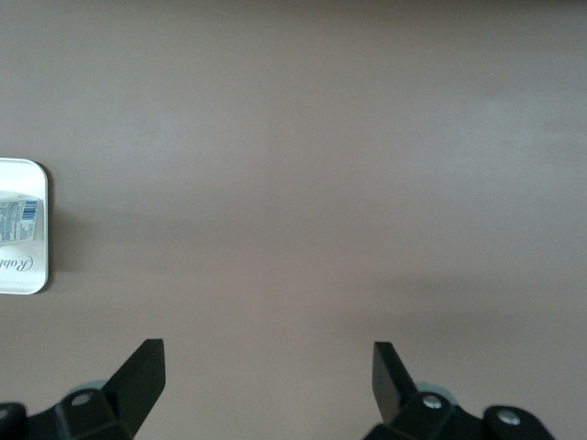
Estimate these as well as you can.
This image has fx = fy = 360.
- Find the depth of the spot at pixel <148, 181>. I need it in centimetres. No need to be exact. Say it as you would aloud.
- Fifty-seven centimetres.
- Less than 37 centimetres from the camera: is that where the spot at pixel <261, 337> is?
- No.
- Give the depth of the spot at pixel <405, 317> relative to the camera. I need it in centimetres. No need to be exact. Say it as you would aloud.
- Sixty centimetres.
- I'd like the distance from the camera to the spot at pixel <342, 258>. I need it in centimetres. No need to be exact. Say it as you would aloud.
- Fifty-nine centimetres.
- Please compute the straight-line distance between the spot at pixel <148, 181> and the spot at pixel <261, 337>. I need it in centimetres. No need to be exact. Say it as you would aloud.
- Thirty-two centimetres.
